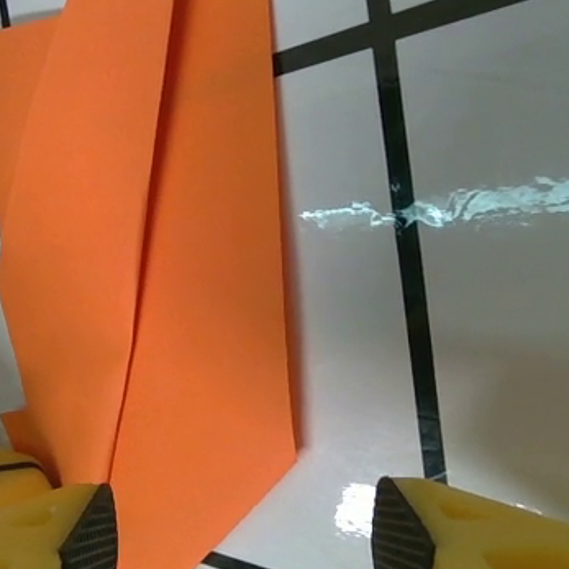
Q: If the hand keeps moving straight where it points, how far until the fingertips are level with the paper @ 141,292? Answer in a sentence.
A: The forward distance from the fingertips along the gripper's axis to the paper @ 141,292 is 5.9cm.
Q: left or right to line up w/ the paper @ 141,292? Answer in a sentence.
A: The lateral correction needed for the paper @ 141,292 is to the left.
